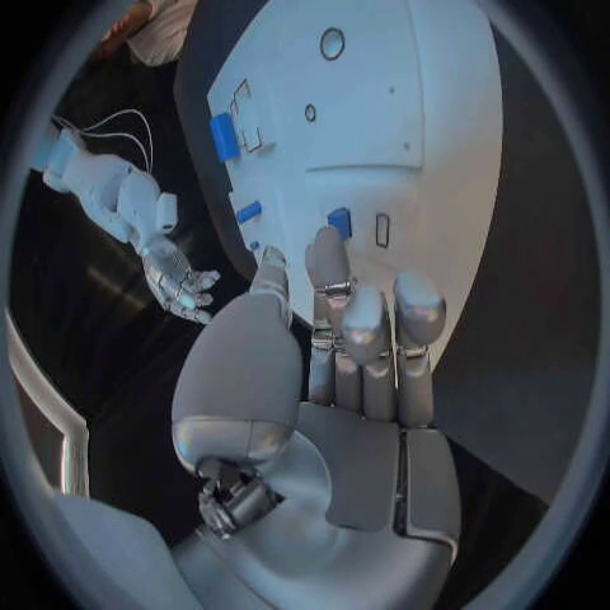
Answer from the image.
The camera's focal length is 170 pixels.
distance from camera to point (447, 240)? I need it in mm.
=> About 96 mm from the camera.
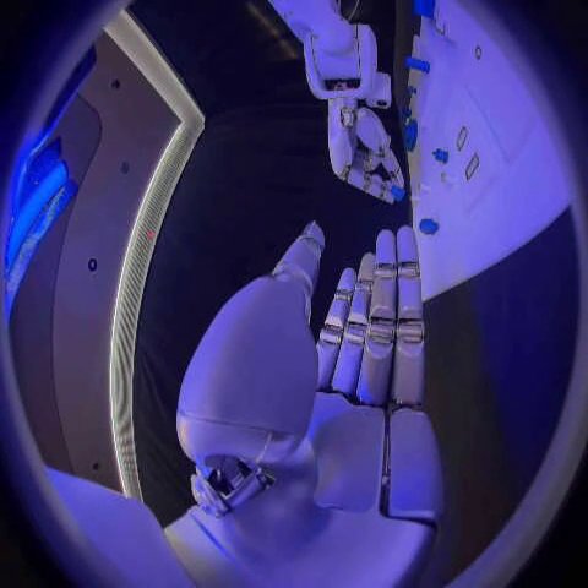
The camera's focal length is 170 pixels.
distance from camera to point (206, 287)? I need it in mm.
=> About 790 mm from the camera.
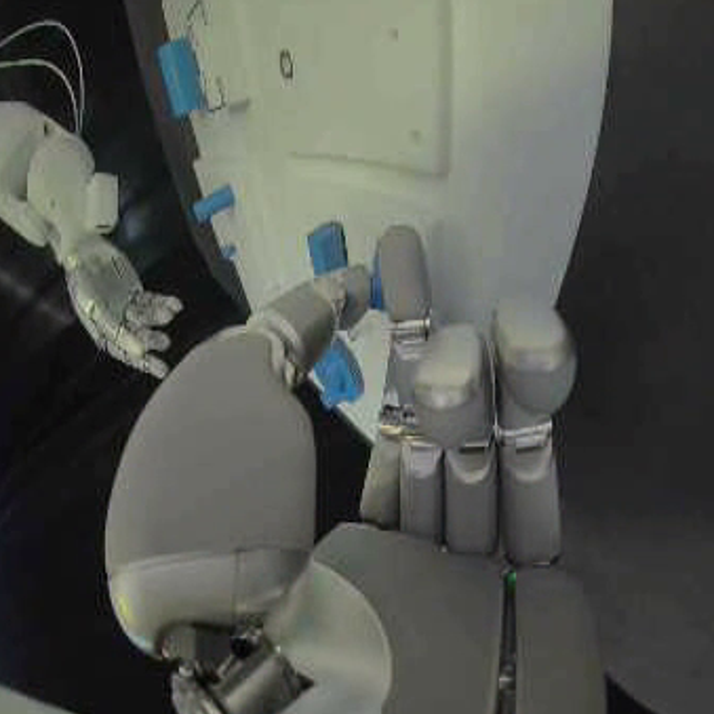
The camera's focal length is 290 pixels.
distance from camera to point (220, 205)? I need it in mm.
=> About 228 mm from the camera.
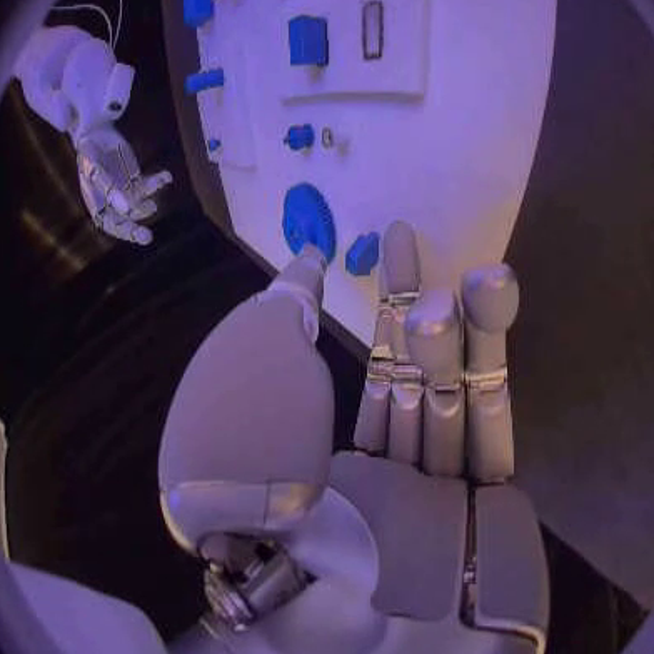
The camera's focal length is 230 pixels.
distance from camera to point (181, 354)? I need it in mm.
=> About 643 mm from the camera.
